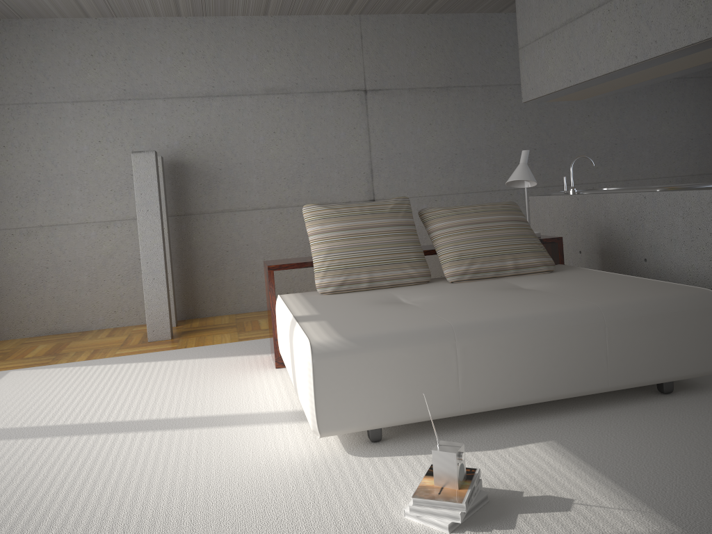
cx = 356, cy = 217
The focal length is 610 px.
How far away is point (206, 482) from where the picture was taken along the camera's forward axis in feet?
8.42

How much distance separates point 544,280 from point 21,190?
5043 millimetres

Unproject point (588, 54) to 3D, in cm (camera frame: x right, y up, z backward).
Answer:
(193, 135, -509)

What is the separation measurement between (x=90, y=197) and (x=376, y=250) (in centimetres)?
355

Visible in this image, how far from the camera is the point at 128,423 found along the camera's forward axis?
3372 mm

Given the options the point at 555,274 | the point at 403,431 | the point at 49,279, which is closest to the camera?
the point at 403,431

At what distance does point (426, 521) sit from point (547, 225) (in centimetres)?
429

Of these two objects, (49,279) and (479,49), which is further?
(479,49)

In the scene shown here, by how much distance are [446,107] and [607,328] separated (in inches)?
173

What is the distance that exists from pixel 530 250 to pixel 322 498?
2.43 meters

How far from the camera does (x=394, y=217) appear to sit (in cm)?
429

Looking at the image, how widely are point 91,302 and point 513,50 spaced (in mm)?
5406

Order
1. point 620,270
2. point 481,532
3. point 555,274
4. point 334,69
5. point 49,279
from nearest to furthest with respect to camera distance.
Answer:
point 481,532 < point 555,274 < point 620,270 < point 49,279 < point 334,69

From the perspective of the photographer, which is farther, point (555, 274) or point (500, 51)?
point (500, 51)

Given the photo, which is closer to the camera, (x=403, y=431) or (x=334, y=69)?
(x=403, y=431)

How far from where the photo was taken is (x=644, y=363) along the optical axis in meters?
3.04

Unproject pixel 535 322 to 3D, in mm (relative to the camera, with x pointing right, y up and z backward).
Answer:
(852, -500, -2926)

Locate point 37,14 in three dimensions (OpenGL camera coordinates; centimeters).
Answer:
(-309, 197, -598)

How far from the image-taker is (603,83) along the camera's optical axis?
5317 millimetres

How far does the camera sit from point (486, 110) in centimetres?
711

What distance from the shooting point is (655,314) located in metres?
3.05

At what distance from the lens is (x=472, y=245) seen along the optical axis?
4.18 meters

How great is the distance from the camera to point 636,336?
3.03 metres
